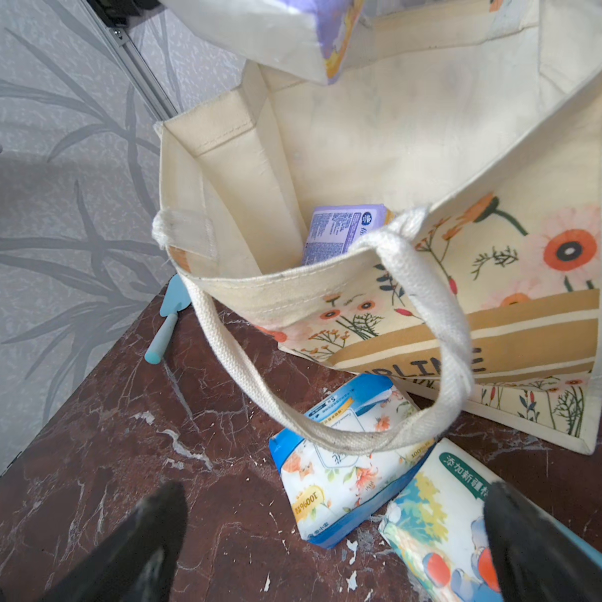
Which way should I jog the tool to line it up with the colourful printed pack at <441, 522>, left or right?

Right.

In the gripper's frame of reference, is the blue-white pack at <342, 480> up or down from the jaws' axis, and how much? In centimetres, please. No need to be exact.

Down: 16cm.

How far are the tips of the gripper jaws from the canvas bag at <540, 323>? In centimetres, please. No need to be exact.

18cm.

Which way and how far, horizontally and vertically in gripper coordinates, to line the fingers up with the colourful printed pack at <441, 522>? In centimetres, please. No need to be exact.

Right: 8cm; down: 15cm.

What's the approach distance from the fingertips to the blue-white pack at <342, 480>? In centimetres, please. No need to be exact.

12cm.

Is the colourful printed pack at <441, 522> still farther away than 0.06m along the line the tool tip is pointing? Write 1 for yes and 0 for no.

1

